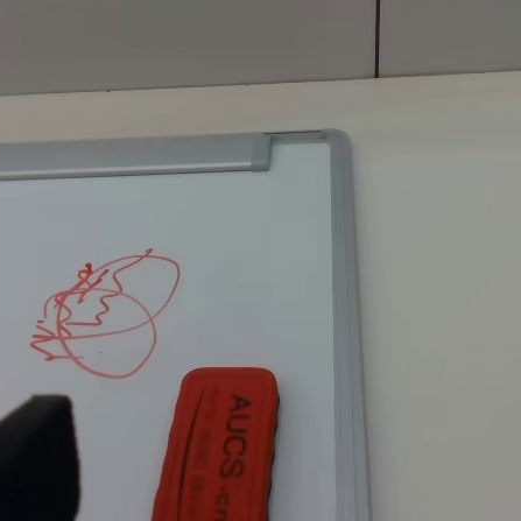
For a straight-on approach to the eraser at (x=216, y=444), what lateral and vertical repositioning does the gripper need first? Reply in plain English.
Getting the TCP in line with the eraser at (x=216, y=444) takes 4.2 centimetres to the left and 17.7 centimetres down.
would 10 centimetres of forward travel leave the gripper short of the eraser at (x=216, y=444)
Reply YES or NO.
YES
